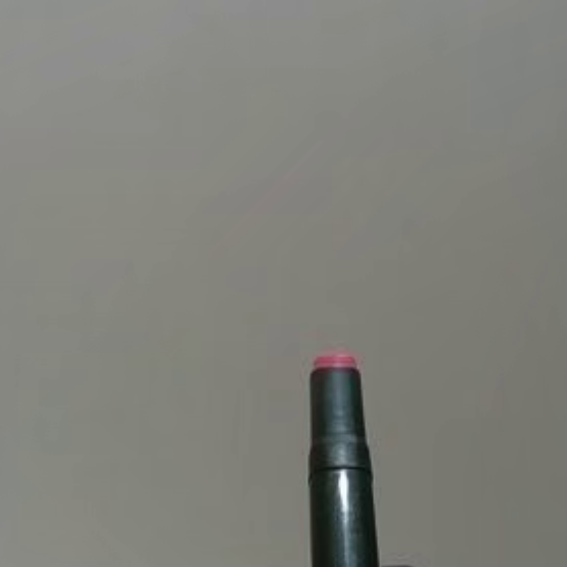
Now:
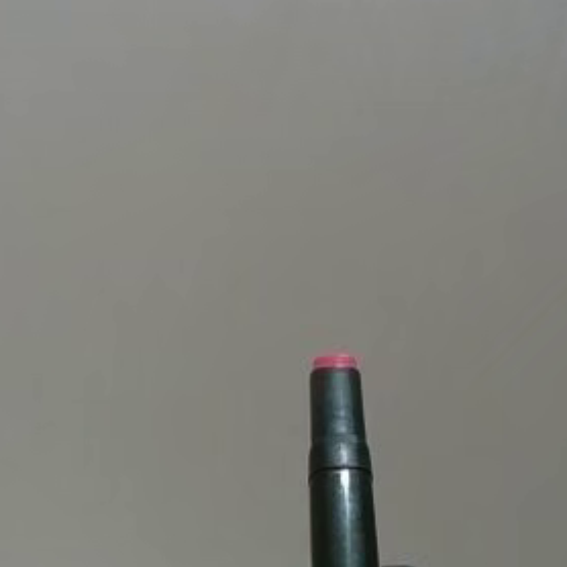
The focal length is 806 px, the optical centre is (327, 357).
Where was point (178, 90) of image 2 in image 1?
[99, 114]
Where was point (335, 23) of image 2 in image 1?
[240, 52]
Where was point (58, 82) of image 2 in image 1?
out of view
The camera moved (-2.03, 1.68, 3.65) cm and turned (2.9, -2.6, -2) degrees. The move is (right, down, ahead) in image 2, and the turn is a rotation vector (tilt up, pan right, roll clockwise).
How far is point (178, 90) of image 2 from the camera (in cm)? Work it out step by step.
Same point in image 1: (99, 114)
Lens distortion: small
Without the rotation = (99, 114) rotated by (-2.9, 2.6, 2) degrees = (149, 153)
Shift in y = 153 − 90 = 63 px
Pixels from centre = 153 − 357 = -204 px
Depth = (focal length × move down − pixels from centre × move ahead) ÷ shift = (806 × 1.68 − (-204) × 3.65) ÷ 63 = (1354.08 − (-744.6)) ÷ 63 = 2098.68 ÷ 63 = 33.3 cm
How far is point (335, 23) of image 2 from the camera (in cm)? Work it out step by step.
Same point in image 1: (240, 52)
Lens distortion: small
Without the rotation = (240, 52) rotated by (-2.9, 2.6, 2) degrees = (288, 97)
Shift in y = 97 − 23 = 74 px
Pixels from centre = 97 − 357 = -260 px
Depth = (focal length × move down − pixels from centre × move ahead) ÷ shift = (806 × 1.68 − (-260) × 3.65) ÷ 74 = (1354.08 − (-949)) ÷ 74 = 2303.08 ÷ 74 = 31.1 cm
